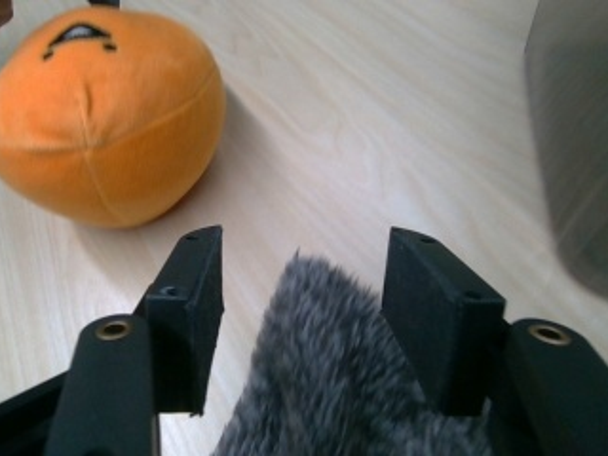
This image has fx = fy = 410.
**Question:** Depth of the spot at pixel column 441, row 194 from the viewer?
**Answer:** Approximately 23.9 centimetres

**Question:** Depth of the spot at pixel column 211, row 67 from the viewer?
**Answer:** Approximately 21.5 centimetres

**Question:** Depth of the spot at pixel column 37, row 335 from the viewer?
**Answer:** Approximately 20.5 centimetres

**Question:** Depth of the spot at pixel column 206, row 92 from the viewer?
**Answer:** Approximately 20.6 centimetres

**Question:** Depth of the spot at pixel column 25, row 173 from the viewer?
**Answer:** Approximately 17.2 centimetres

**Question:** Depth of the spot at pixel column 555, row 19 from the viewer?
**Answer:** Approximately 24.1 centimetres

